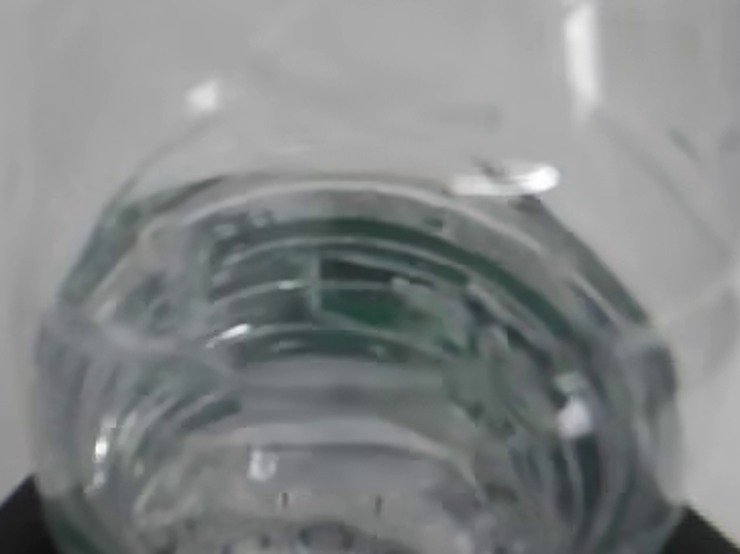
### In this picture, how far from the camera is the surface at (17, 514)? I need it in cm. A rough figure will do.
Looks like 10 centimetres.

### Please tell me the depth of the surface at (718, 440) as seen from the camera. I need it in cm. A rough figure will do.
It's 21 centimetres away.

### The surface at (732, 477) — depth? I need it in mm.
204 millimetres from the camera.

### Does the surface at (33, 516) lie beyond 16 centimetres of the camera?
no

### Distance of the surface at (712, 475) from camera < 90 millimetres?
no

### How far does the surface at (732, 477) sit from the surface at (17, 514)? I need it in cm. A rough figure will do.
15 centimetres or so.

